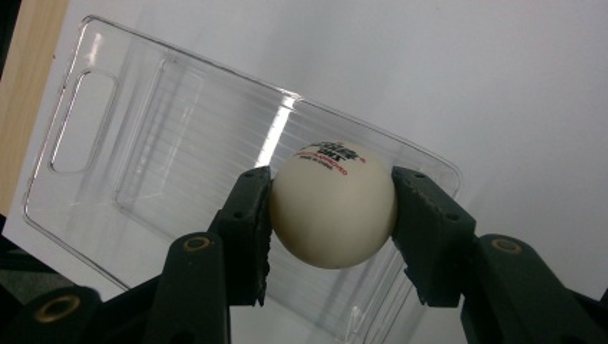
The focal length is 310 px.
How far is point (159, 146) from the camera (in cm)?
28.6
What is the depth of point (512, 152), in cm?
21.4
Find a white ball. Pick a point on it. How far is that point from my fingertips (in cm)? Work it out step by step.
Where the fingertips would meet: at (330, 192), depth ≈ 11.4 cm
White ball: at (331, 197), depth ≈ 7.1 cm
Forward = object depth − fingertip depth = 7.1 − 11.4 = -4.3 cm
Right of the fingertips ≈ -0.3 cm
Down from the fingertips ≈ -0.2 cm
Straight-line distance = √(forward² + right² + down²) = √((-4.3)² + (-0.3)² + (-0.2)²) = 4.3 cm
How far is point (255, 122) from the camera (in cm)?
26.0
